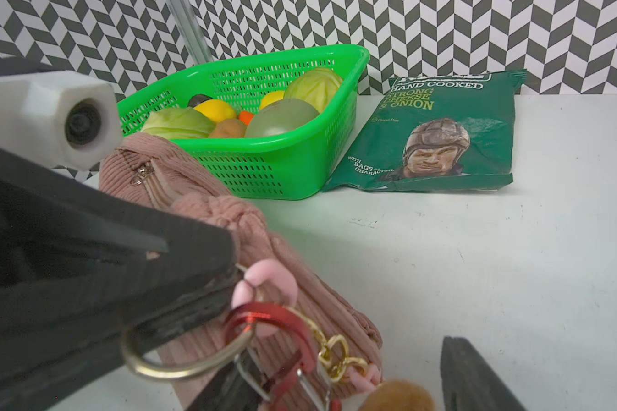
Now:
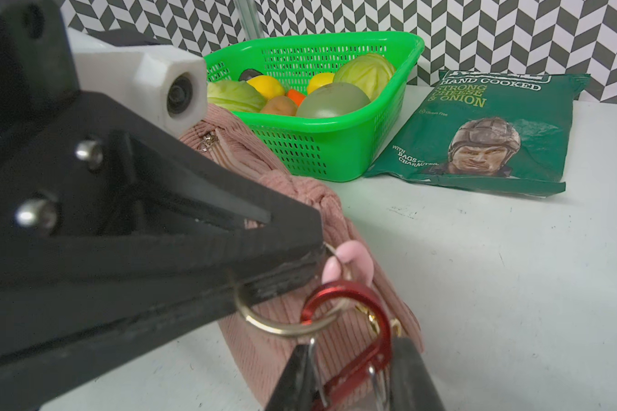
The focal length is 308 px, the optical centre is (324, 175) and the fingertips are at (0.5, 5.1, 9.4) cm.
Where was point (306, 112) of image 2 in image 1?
[255, 132]
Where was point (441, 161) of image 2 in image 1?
[396, 167]
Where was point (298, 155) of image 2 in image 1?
[251, 177]
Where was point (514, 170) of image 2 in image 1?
[465, 167]
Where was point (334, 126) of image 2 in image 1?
[283, 143]
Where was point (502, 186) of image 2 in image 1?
[455, 184]
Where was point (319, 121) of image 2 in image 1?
[268, 139]
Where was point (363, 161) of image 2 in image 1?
[319, 176]
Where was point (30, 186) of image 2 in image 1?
out of view
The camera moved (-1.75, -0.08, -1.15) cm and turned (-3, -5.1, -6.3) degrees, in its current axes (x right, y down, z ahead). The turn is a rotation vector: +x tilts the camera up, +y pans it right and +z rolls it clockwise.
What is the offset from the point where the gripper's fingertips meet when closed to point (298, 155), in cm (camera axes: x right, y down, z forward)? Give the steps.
Same point in image 1: (251, 177)
Lens distortion: small
Corrected for the turn = (251, 177) rotated by (3, 5.1, 6.3) degrees = (280, 155)
Parallax in x = 280 − 298 = -18 px
Pixels from centre = 280 − 324 = -44 px
Depth = (focal length × move right − pixels from centre × move ahead) ÷ parallax = (308 × (-1.75) − (-44) × (-1.15)) ÷ (-18) = (-539 − 50.6) ÷ (-18) = -589.6 ÷ (-18) = 32.8 cm
Right of the camera = (x − centre x) × depth ÷ focal length = (298 − 324) × 32.8 ÷ 308 = -2.8 cm
Down from the camera = (y − centre y) × depth ÷ focal length = (155 − 175) × 32.8 ÷ 308 = -2.1 cm
From the fingertips = (right, down, depth) − fingertips = (-2.8, -2.1, 32.8) − (0.5, 5.1, 9.4) = (-3.3, -7.2, 23.4) cm
Between the fingers? no
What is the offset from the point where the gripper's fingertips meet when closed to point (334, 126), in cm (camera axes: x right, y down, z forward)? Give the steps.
Same point in image 1: (283, 143)
Lens distortion: small
Corrected for the turn = (283, 143) rotated by (3, 5.1, 6.3) degrees = (315, 124)
Parallax in x = 315 − 334 = -19 px
Pixels from centre = 315 − 324 = -9 px
Depth = (focal length × move right − pixels from centre × move ahead) ÷ parallax = (308 × (-1.75) − (-9) × (-1.15)) ÷ (-19) = (-539 − 10.35) ÷ (-19) = -549.35 ÷ (-19) = 28.9 cm
Right of the camera ≈ 1.0 cm
Down from the camera ≈ -4.3 cm
From the fingertips = (right, down, depth) − fingertips = (1.0, -4.3, 28.9) − (0.5, 5.1, 9.4) = (0.5, -9.4, 19.5) cm
Between the fingers? no
